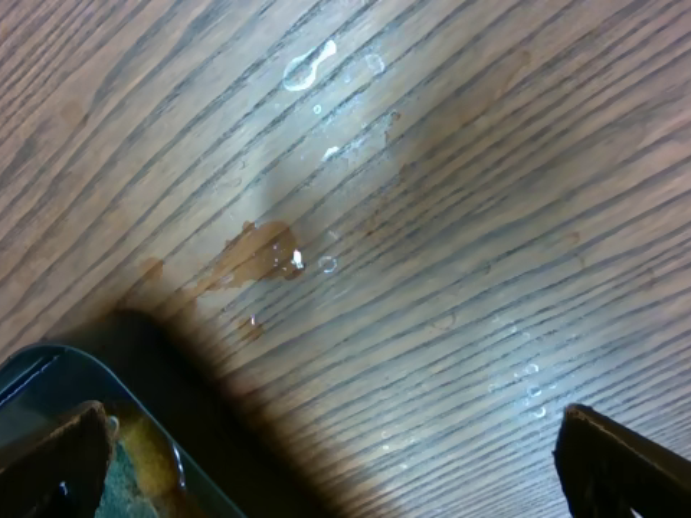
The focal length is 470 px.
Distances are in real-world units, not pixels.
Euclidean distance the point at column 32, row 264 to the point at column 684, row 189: 249 mm
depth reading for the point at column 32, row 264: 192 mm
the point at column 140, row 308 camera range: 193 mm
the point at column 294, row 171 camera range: 170 mm
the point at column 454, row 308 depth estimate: 180 mm
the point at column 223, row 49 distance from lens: 159 mm
